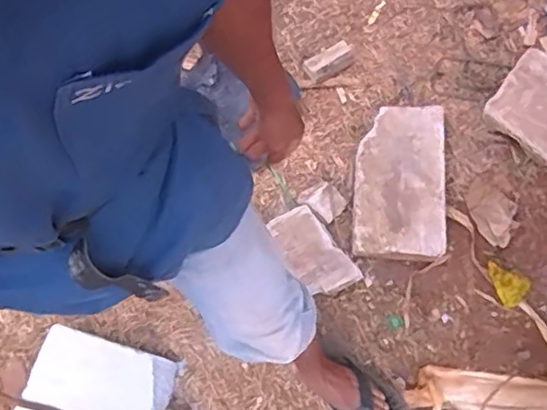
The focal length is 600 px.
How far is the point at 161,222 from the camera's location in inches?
21.79

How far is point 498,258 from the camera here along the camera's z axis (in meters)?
1.257

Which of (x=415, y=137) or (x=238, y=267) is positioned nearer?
(x=238, y=267)

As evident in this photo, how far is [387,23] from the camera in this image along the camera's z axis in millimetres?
1456

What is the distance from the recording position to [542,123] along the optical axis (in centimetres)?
128.0

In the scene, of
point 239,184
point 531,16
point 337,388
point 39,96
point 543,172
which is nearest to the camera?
point 39,96

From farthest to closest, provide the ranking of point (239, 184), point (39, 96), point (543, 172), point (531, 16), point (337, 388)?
point (531, 16) > point (543, 172) > point (337, 388) > point (239, 184) > point (39, 96)

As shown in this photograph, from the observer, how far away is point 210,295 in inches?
27.92

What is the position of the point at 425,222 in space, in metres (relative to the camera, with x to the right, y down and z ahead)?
(0.317, 0.036, 1.251)

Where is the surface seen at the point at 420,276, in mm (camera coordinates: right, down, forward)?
(309, 150, 1270)

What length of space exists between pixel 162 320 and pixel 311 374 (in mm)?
341

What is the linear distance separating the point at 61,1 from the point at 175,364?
103.5cm

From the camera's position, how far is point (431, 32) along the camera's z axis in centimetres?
143.8

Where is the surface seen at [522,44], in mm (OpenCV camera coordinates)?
(589, -381, 1400)

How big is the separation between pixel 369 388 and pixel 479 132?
0.618 metres

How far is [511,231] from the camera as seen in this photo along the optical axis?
1.263 metres

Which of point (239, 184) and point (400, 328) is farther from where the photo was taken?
point (400, 328)

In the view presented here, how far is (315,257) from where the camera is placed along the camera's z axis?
1.232m

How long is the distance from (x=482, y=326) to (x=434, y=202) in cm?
26.7

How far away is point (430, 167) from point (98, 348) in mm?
773

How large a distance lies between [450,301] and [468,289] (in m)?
0.046

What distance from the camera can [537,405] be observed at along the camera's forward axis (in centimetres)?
114.6

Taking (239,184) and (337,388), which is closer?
(239,184)
